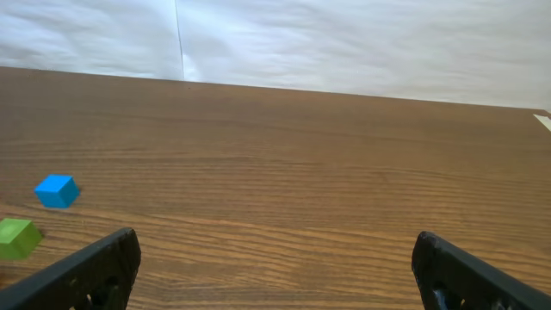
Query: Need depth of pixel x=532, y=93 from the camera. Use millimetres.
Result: 586
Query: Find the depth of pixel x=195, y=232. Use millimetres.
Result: 298
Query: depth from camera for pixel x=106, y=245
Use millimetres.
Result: 82
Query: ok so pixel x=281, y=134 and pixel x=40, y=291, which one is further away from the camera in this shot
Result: pixel x=281, y=134
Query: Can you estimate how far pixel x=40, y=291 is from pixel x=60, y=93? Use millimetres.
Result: 622
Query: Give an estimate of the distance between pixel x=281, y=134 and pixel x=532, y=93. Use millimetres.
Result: 551
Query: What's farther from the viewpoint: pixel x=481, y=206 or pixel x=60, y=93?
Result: pixel x=60, y=93
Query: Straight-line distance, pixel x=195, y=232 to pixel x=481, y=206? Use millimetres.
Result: 351
